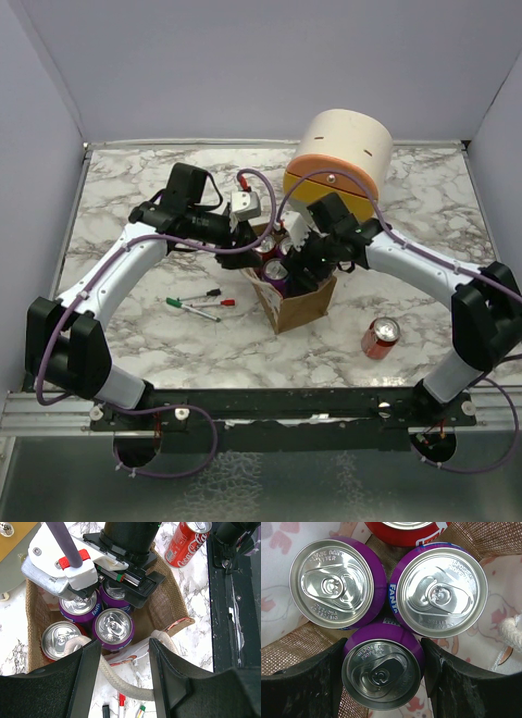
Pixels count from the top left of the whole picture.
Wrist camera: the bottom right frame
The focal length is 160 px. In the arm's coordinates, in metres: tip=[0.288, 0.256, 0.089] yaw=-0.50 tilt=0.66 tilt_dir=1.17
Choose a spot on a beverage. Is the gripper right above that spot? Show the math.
Beverage: at (381, 675)
Spot straight below the gripper: (384, 640)
Offset right in the image ≈ 0.002 m
Offset up in the image ≈ -0.008 m
Image right, in the arm's axes = (cos(yaw), sin(yaw)) = (cos(-0.50), sin(-0.50)) = (0.878, -0.479)
Image up, in the arm's axes = (-sin(yaw), cos(yaw)) = (0.479, 0.878)
Move = offset right * image right + offset up * image up = 0.002 * (0.878, -0.479) + (-0.008) * (0.479, 0.878) = (-0.002, -0.008) m
Target = tip + move = (0.288, 0.256) + (-0.002, -0.008) = (0.286, 0.248) m
Distance to move = sqrt((-0.002)^2 + (-0.008)^2) = 0.008 m
Lined up (within 0.02 m)? 0.008 < 0.02, so yes
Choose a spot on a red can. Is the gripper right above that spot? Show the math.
Red can: at (408, 530)
Spot straight below the gripper: (384, 640)
Offset right in the image ≈ 0.018 m
Offset up in the image ≈ 0.080 m
Image right, in the arm's axes = (cos(yaw), sin(yaw)) = (cos(-0.50), sin(-0.50)) = (0.878, -0.479)
Image up, in the arm's axes = (-sin(yaw), cos(yaw)) = (0.479, 0.878)
Move = offset right * image right + offset up * image up = 0.018 * (0.878, -0.479) + 0.080 * (0.479, 0.878) = (0.054, 0.062) m
Target = tip + move = (0.288, 0.256) + (0.054, 0.062) = (0.342, 0.318) m
Distance to move = sqrt(0.054^2 + 0.062^2) = 0.082 m
Lined up (within 0.02 m)? 0.082 >= 0.02, so no
